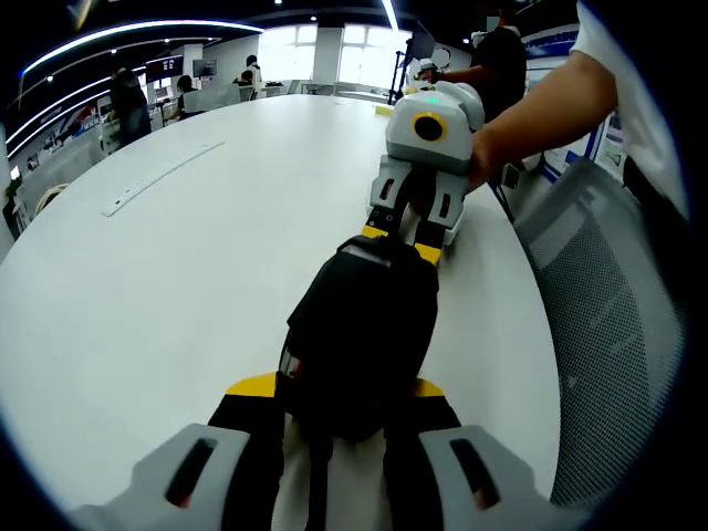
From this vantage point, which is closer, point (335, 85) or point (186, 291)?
point (186, 291)

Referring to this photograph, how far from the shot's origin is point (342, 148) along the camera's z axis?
0.412 meters

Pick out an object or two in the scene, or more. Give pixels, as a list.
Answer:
- mesh chair [620,333]

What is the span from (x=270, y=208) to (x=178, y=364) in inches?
7.08

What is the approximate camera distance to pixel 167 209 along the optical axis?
0.221 metres

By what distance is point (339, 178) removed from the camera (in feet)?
1.006

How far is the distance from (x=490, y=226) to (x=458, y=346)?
21.9 centimetres

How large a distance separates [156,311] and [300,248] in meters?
0.134

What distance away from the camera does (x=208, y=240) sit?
0.629ft

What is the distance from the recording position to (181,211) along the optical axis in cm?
21.9

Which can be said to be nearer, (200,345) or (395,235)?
(200,345)

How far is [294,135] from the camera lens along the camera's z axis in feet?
1.508

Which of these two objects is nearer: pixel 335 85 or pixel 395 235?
pixel 395 235

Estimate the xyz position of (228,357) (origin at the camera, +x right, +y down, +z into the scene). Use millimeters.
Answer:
(-72, 54, 124)

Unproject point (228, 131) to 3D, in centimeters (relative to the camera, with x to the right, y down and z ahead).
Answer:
(-30.9, -37.0, 48.2)

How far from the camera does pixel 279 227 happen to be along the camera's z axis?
0.708 ft

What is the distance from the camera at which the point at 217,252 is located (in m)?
0.183

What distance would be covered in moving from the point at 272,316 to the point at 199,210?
170 millimetres
